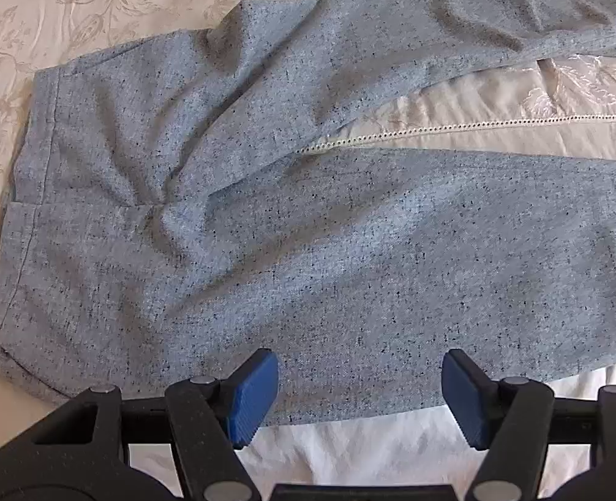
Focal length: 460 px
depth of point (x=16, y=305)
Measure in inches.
13.5 inches.
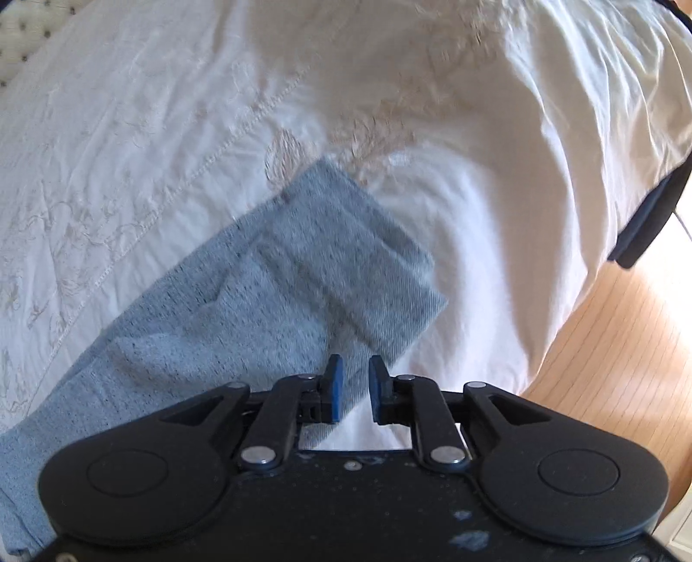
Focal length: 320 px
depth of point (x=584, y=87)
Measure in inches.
7.1 inches.
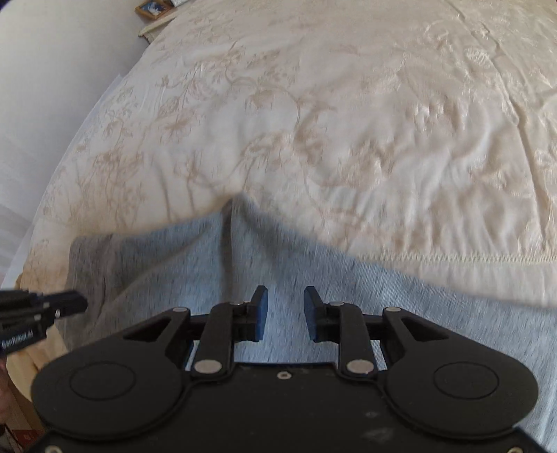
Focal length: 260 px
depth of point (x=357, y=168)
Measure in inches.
9.1 inches.
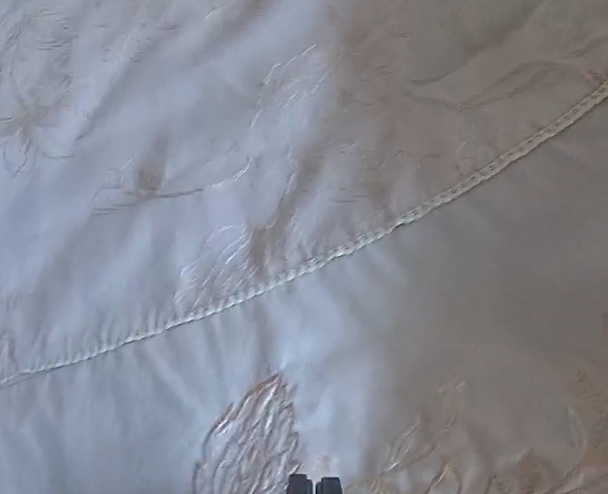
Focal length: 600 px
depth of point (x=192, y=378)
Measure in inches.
9.4 inches.
